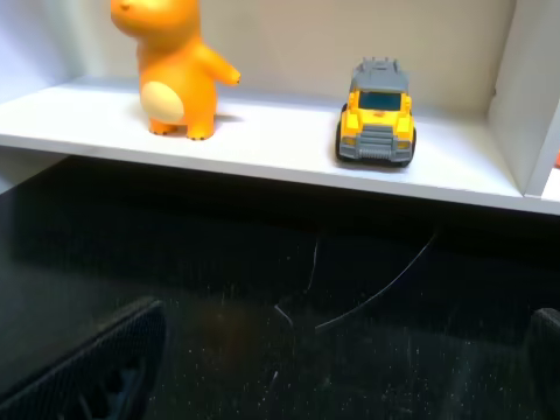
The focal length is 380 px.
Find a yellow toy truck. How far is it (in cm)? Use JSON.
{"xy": [375, 138], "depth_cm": 28.5}
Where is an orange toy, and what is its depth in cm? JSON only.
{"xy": [180, 65], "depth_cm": 30.9}
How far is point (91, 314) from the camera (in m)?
0.289
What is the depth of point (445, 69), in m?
0.429
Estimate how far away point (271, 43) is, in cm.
44.8
